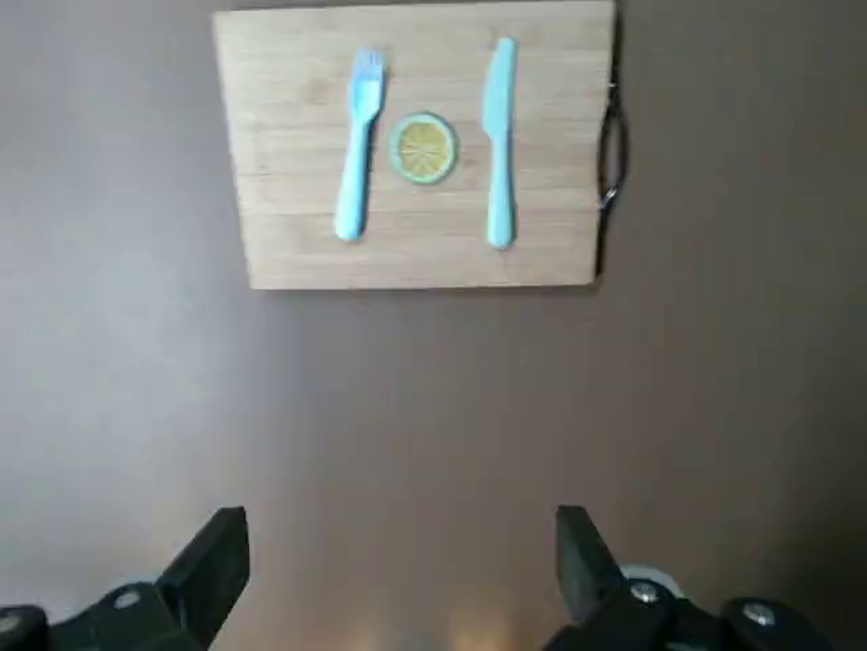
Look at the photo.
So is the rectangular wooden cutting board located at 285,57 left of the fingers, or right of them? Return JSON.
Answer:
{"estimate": "left"}
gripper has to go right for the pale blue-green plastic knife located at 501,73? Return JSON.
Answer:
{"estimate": true}
